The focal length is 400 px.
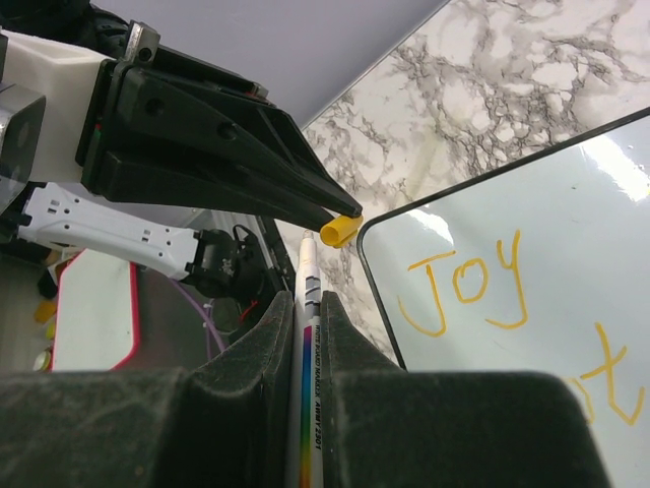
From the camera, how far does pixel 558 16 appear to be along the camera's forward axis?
1.791 feet

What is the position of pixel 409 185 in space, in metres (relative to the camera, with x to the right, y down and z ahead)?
(0.119, -0.088, 0.577)

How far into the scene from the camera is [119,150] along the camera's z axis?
0.571ft

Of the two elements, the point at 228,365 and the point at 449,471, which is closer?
the point at 449,471

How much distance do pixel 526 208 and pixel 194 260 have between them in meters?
0.415

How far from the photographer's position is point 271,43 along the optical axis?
0.674 meters

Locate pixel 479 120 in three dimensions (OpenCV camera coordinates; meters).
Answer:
(0.212, -0.175, 0.552)

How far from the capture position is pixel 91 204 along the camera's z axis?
48.2 centimetres

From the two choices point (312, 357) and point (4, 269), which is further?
point (4, 269)

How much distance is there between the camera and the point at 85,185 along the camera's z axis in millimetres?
177

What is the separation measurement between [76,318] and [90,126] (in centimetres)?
91.3

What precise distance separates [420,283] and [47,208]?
0.419 meters

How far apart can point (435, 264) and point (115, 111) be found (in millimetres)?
267

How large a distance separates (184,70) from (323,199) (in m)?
0.094

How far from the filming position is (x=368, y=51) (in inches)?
29.26

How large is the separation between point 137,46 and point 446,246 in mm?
266

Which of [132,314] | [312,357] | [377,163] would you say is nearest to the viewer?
[312,357]

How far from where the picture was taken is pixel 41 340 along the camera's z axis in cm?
235.5

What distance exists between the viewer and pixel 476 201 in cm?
32.6

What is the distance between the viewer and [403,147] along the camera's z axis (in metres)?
0.608

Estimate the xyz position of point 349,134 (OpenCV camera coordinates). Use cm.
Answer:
(3.8, -19.1, 68.5)

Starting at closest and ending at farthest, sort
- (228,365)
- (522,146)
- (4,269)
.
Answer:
1. (228,365)
2. (522,146)
3. (4,269)
